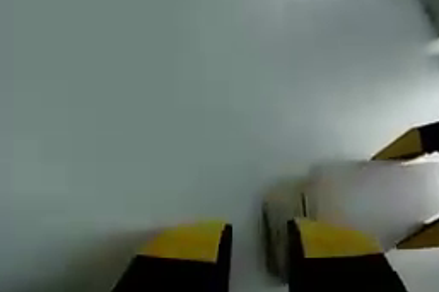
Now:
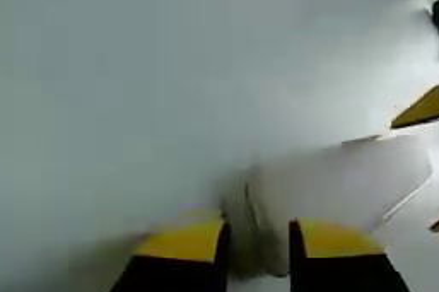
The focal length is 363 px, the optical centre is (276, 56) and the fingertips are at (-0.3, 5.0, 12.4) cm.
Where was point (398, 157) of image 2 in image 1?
[415, 186]
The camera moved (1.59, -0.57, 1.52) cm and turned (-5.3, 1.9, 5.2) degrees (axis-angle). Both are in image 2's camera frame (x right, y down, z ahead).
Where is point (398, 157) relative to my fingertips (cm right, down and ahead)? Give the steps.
In image 1: (415, 186)
Lens distortion: too large to triangulate
Depth by eye ≈ 27.3 cm
Right of the camera ≈ 9.9 cm
Down from the camera ≈ 8.2 cm
Offset = (right, down, depth) − fingertips = (9.9, 8.2, 27.3) − (-0.3, 5.0, 12.4) = (10.2, 3.2, 14.9) cm
Would closing now pinch that exact spot? no
